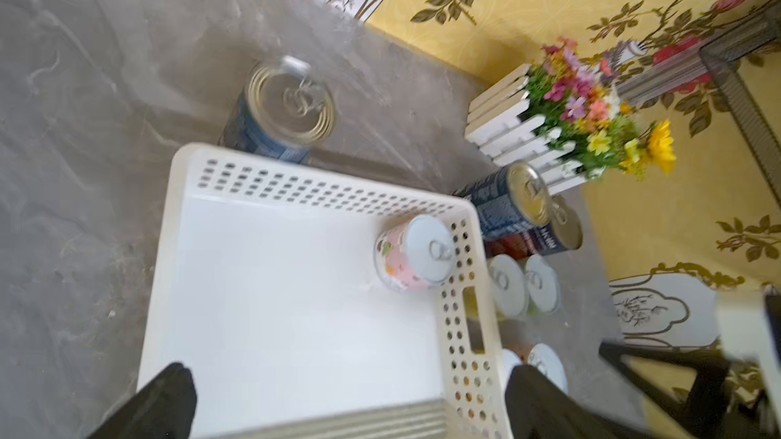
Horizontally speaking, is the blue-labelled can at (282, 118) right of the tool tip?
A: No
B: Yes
A
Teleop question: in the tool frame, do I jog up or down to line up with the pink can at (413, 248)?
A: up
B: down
B
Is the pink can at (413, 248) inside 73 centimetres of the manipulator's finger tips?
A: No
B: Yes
B
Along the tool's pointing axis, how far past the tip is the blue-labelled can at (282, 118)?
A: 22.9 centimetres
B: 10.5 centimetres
A
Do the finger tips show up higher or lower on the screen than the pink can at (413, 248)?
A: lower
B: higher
A
